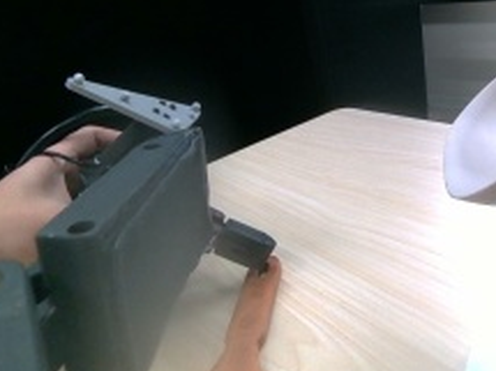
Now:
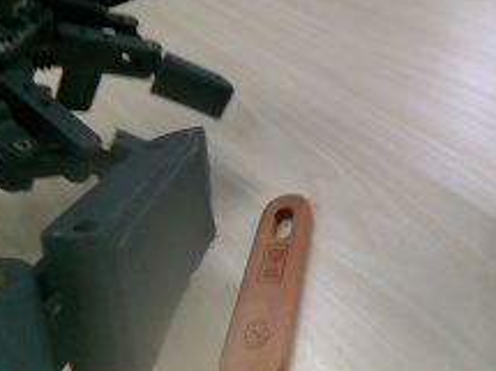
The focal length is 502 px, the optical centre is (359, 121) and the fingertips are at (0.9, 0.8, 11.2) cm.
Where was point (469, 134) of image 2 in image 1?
[433, 294]
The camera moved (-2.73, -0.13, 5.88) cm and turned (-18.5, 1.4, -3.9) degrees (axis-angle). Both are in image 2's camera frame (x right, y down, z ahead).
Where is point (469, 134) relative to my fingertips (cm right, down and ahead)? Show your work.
Match in image 1: (433, 294)
Lens distortion: small
Without the rotation = (433, 294) rotated by (18.5, -1.4, 3.9) degrees = (411, 129)
Parallax in x = 411 - 469 = -58 px
Pixels from centre = 411 - 359 = 52 px
Depth = (focal length * move right - pixels from centre * move ahead) / parallax = (502 * (-2.73) - 52 * 5.88) / (-58) = (-1370.46 - 305.76) / (-58) = -1676.22 / (-58) = 28.9 cm
Right of the camera = (x - centre x) * depth / focal length = (469 - 359) * 28.9 / 502 = 6.3 cm
Down from the camera = (y - centre y) * depth / focal length = (134 - 121) * 28.9 / 502 = 0.7 cm
Offset = (right, down, depth) - fingertips = (6.3, 0.7, 28.9) - (0.9, 0.8, 11.2) = (5.4, -0.1, 17.7) cm
Between the fingers? no
